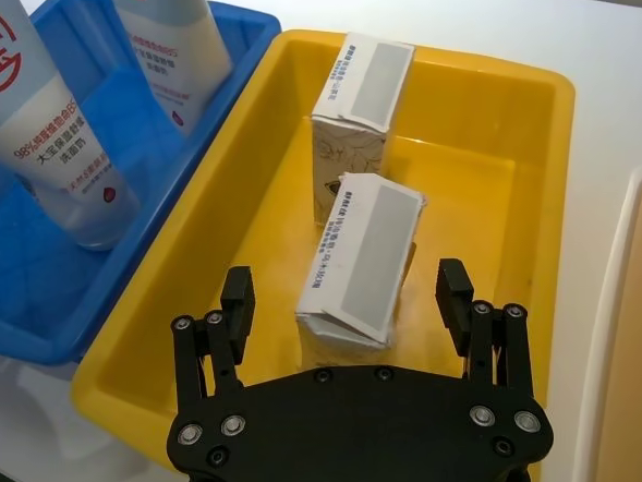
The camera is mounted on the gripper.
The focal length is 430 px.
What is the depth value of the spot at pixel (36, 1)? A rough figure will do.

44 centimeters

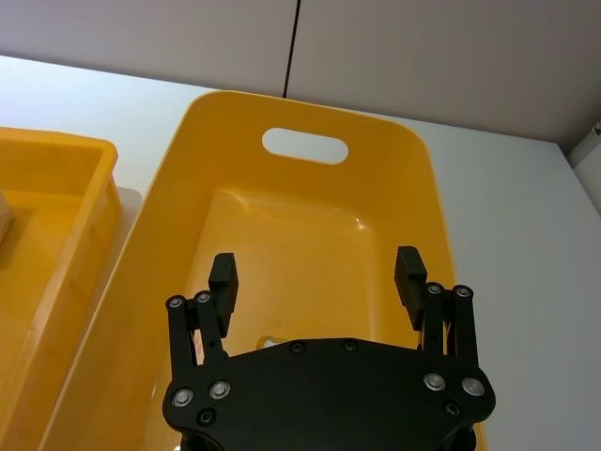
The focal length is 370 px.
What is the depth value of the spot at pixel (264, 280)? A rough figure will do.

33 centimeters

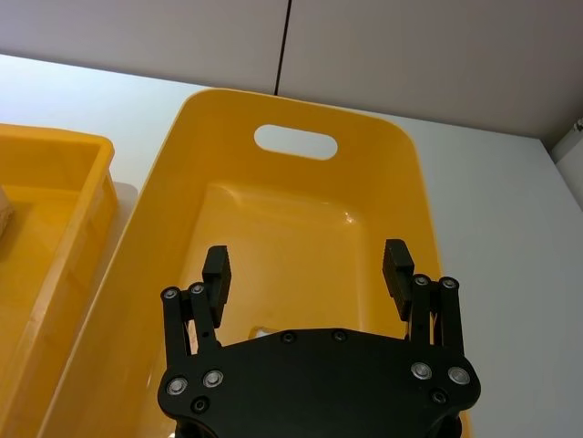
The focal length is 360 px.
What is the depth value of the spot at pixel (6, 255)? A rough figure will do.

30 centimeters

